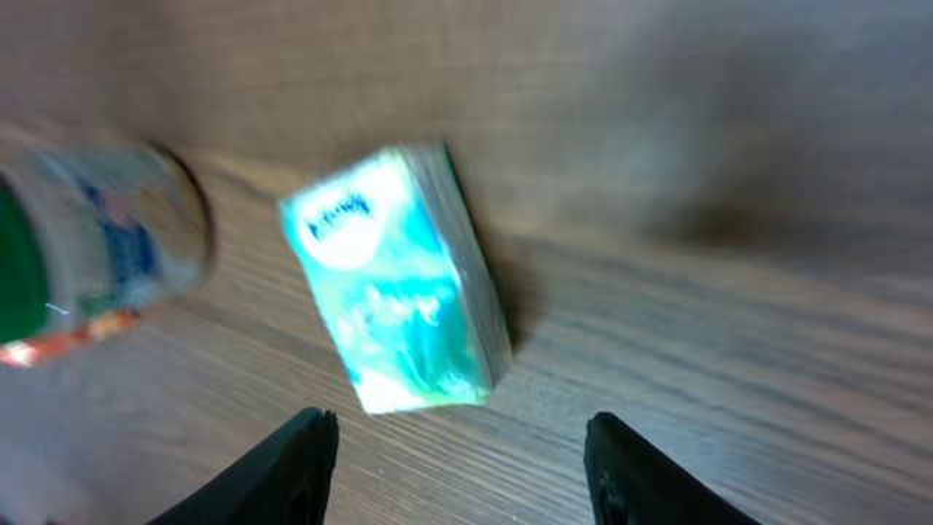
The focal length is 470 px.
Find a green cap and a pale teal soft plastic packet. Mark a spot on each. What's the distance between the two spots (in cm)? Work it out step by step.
Green cap: pixel (24, 289), depth ≈ 14.6 cm
Pale teal soft plastic packet: pixel (371, 247), depth ≈ 13.1 cm
Offset in the image plane ≈ 11.2 cm
Depth offset = 14.6 - 13.1 = 1.5 cm
Straight-line distance = √(offset in the image plane² + depth offset²) = √(11.2² + 1.5²) = 11.3 cm
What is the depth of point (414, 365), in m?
0.136
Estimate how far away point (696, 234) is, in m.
0.120
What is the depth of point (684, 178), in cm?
11.8
